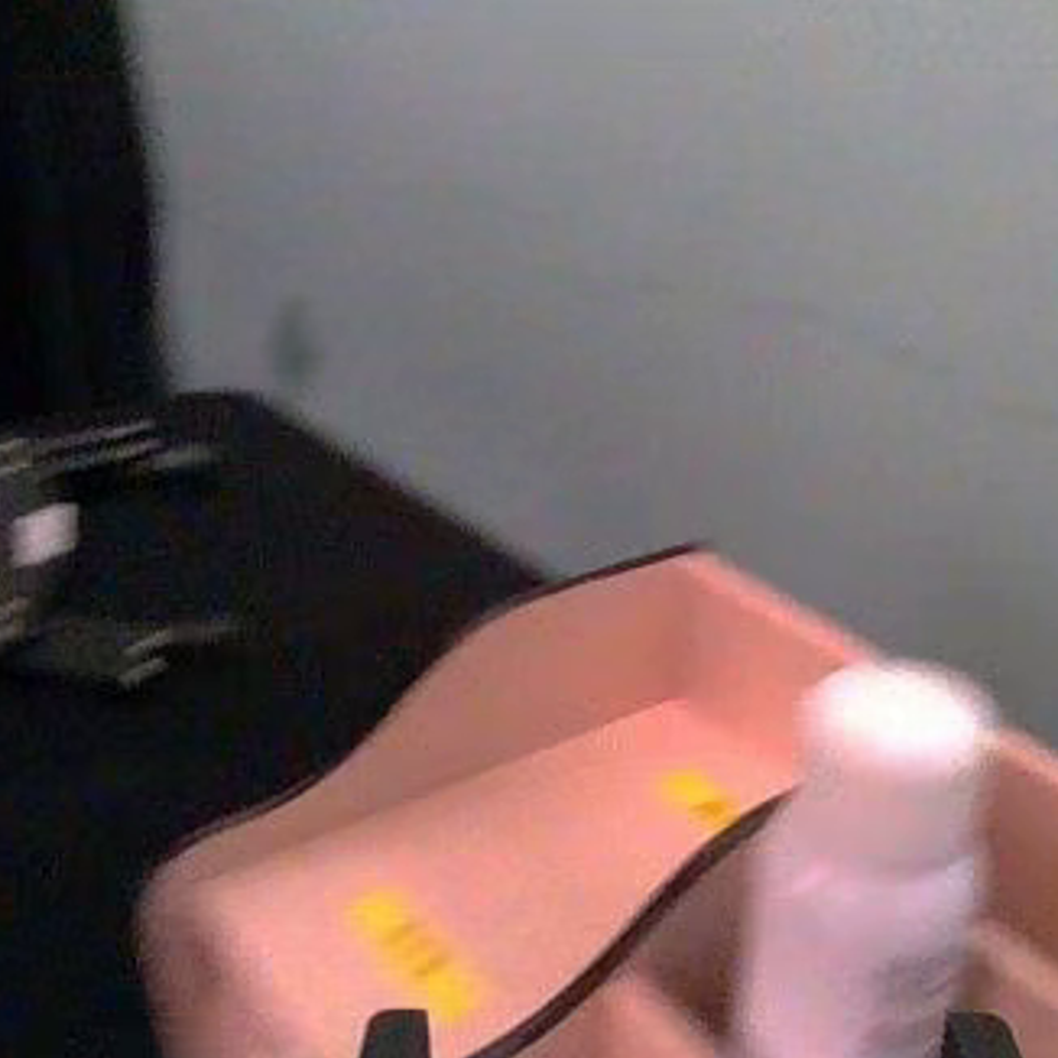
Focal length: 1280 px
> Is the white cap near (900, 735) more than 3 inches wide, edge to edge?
nope
